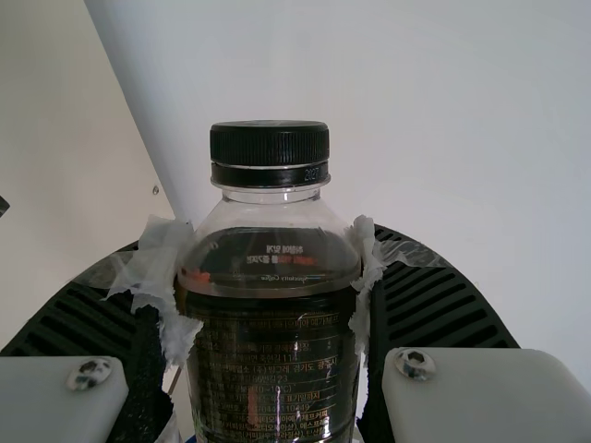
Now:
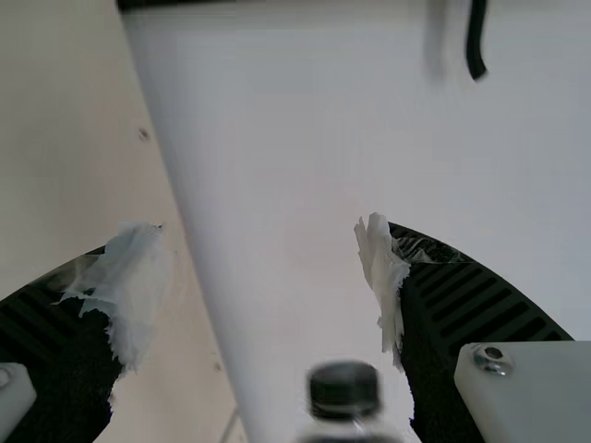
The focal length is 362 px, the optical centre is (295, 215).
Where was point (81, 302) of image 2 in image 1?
on the gripper
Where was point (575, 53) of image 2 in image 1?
out of view
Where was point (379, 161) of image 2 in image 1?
out of view
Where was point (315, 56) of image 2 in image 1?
out of view
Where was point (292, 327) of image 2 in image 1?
hidden
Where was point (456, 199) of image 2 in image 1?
out of view
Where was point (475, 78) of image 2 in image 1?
out of view
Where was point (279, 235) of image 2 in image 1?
[237, 41]
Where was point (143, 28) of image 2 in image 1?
out of view
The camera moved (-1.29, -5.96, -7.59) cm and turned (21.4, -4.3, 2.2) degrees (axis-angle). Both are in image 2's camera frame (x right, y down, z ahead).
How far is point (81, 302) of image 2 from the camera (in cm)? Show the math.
In image 1: it moves with the camera, so can't triangulate
Depth by eye ≈ 8.6 cm
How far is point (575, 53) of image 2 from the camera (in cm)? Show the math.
In image 1: out of view, so can't triangulate
Depth by eye ≈ 32.9 cm
